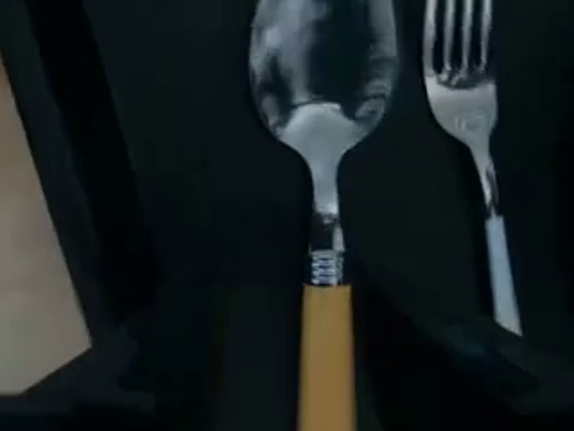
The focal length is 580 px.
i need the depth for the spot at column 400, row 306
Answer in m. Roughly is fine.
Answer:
0.09 m.
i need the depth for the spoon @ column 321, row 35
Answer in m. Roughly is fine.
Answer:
0.14 m.
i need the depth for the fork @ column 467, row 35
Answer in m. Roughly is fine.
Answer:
0.15 m.
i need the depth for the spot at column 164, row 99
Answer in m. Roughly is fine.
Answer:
0.14 m.
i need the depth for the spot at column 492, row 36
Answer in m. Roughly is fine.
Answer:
0.16 m.
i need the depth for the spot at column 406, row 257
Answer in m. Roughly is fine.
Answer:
0.16 m.
